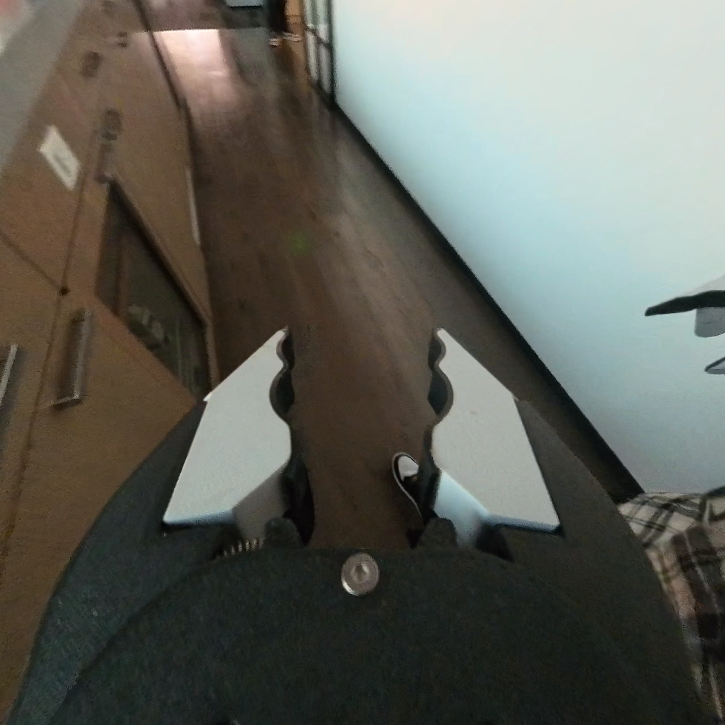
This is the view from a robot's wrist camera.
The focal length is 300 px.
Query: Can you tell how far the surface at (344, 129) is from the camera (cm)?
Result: About 285.4 centimetres.
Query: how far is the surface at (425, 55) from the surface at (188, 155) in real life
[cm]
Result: About 171.3 centimetres.
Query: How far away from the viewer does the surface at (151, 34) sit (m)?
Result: About 2.101 metres.
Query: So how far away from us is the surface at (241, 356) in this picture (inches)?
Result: About 57.5 inches.
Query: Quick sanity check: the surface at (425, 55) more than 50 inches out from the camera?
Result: Yes.
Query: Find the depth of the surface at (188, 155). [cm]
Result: About 221.6 centimetres.
